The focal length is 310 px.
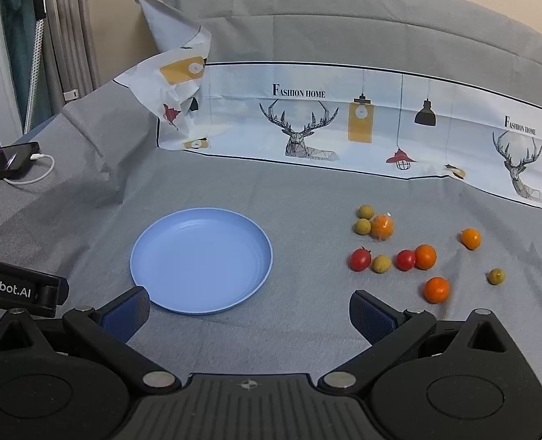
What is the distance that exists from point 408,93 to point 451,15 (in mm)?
249

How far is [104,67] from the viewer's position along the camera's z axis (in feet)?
3.04

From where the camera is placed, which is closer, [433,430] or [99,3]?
[433,430]

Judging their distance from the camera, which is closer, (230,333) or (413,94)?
(230,333)

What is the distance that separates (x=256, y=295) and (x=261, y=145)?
0.41 metres

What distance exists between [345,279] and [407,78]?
20.21 inches

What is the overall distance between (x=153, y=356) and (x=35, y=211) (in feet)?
0.81

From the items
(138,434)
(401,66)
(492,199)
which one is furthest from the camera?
(401,66)

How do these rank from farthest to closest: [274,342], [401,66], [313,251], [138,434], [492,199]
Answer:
[401,66], [492,199], [313,251], [274,342], [138,434]

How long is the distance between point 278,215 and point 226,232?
0.10 meters

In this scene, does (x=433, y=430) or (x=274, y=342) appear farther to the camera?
(x=274, y=342)

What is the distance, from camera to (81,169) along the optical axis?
40.4 cm

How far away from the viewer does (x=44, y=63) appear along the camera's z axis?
0.66 meters

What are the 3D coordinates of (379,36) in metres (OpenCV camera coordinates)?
(0.258, -0.424, 0.590)

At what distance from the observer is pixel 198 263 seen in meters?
0.42

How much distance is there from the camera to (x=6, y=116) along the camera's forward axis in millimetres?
766

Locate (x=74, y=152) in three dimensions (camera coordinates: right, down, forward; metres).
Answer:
(-0.306, -0.107, 0.404)

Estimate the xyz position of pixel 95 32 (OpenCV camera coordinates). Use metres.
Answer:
(-0.635, -0.699, 0.838)

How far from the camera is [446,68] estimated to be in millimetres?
583

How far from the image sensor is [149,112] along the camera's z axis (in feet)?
1.87

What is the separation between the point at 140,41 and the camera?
846 millimetres

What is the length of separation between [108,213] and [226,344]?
0.32 metres

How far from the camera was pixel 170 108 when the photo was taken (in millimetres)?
657
